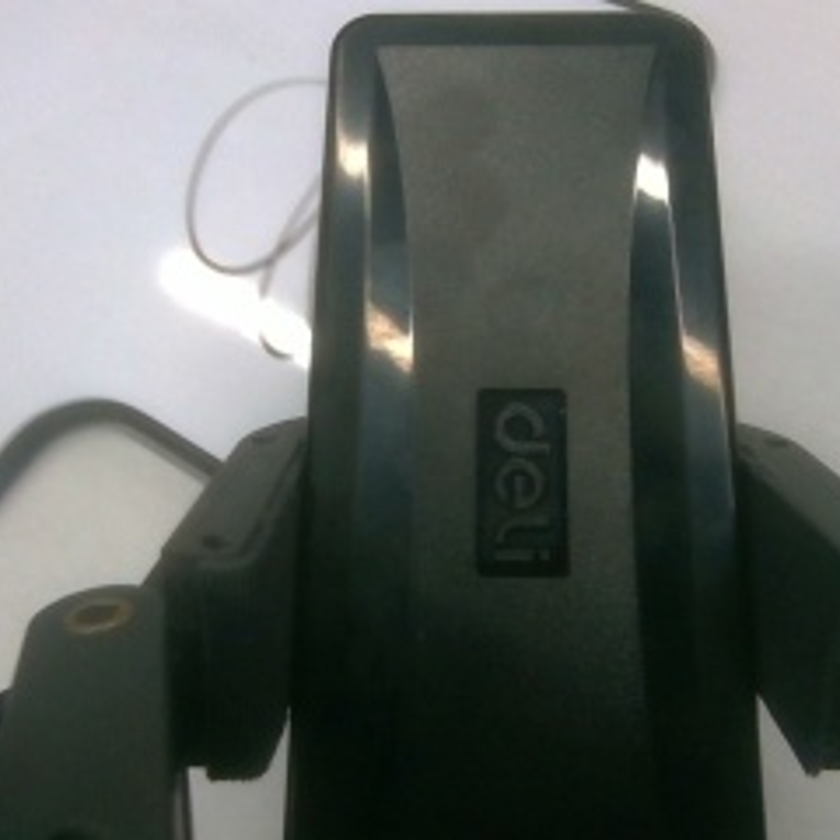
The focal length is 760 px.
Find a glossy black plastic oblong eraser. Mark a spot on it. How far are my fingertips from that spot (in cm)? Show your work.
Where the fingertips would meet: pixel (499, 464), depth ≈ 11.2 cm
Glossy black plastic oblong eraser: pixel (526, 705), depth ≈ 7.4 cm
Forward = object depth - fingertip depth = 7.4 - 11.2 = -3.8 cm
Right of the fingertips ≈ 0.0 cm
Down from the fingertips ≈ 2.1 cm
Total distance = √(forward² + right² + down²) = √((-3.8)² + 0.0² + 2.1²) = 4.3 cm
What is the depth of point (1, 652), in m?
0.149
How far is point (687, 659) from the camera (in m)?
0.073
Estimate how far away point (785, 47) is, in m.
0.202
